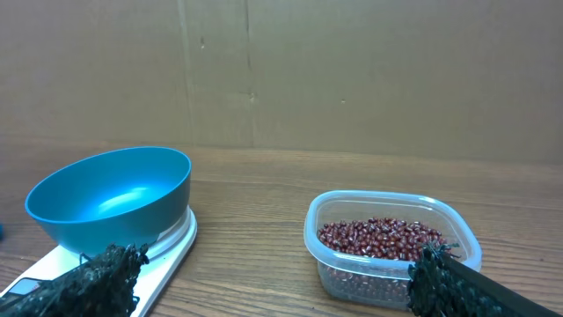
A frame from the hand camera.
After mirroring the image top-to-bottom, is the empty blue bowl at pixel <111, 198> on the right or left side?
left
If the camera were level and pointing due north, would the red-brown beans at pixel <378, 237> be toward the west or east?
east
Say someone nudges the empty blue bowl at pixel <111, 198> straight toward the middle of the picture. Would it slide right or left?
right
